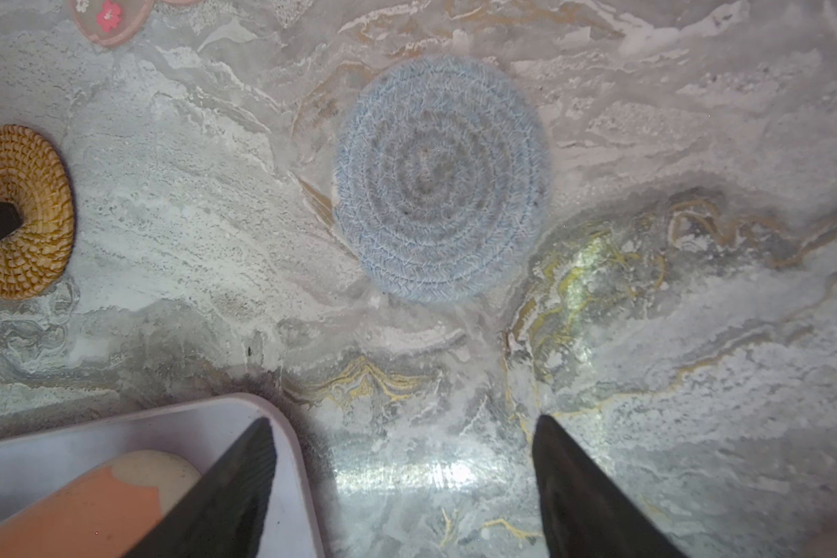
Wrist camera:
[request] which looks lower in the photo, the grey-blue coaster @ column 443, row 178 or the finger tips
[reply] the finger tips
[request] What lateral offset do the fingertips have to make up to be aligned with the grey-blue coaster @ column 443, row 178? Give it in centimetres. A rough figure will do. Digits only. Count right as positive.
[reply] 2
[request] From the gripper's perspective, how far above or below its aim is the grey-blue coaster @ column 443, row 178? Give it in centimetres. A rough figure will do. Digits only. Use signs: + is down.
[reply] -3
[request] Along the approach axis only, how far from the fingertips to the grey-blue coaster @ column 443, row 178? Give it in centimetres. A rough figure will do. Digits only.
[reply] 10
